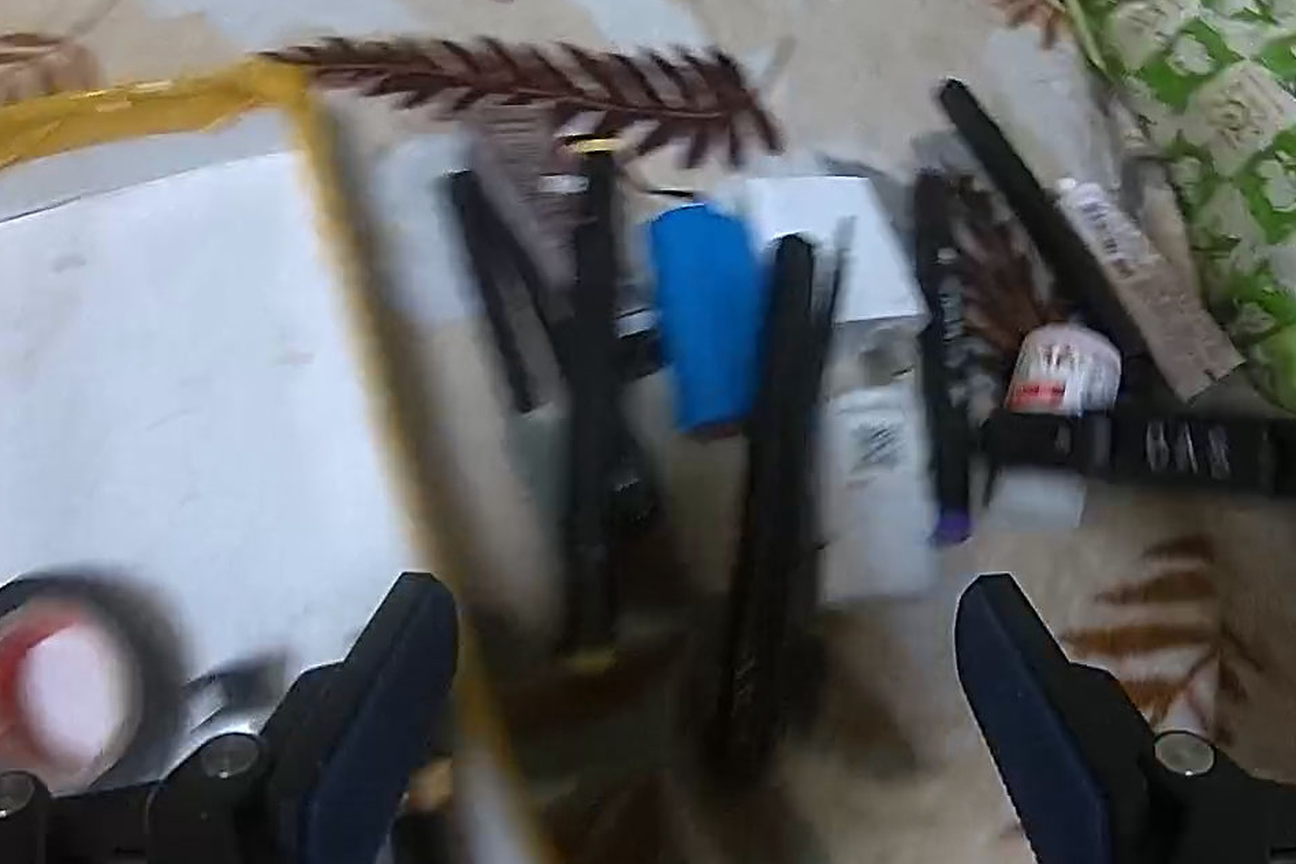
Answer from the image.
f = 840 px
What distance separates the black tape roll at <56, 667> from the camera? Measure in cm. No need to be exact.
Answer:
Somewhere near 15 cm.
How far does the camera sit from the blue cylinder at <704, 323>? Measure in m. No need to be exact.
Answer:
The blue cylinder at <704, 323> sits about 0.23 m away.
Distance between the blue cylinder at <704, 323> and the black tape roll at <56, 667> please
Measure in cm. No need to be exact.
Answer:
roughly 20 cm
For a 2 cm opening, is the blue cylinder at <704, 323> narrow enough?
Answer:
No.
